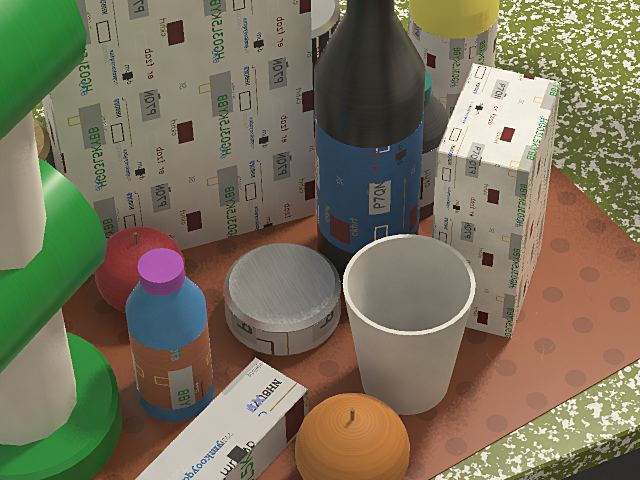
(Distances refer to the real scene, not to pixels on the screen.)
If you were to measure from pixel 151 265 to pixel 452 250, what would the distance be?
205 mm

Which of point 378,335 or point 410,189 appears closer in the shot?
point 378,335

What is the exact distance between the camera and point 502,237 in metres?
1.19

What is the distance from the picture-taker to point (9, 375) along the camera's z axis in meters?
1.11

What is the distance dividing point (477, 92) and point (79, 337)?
32.8 cm

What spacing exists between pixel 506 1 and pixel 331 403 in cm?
51.0

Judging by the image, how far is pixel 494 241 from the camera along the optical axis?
3.931 feet

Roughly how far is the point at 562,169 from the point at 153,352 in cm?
39.6

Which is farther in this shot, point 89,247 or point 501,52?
point 501,52

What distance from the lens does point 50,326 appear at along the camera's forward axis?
1111 millimetres

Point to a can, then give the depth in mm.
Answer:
(282, 299), 1250 mm

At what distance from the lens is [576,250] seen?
52.15 inches

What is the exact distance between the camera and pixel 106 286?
125.4 centimetres

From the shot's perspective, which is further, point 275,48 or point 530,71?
point 530,71

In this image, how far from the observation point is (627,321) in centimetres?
127.8

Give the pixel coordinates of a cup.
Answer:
(410, 302)

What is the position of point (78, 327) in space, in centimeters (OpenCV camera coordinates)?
(-17.7, 6.4, 128.1)

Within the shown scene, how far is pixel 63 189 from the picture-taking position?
3.533 feet

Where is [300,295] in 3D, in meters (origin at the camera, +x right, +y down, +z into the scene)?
(-0.014, 0.040, 1.253)
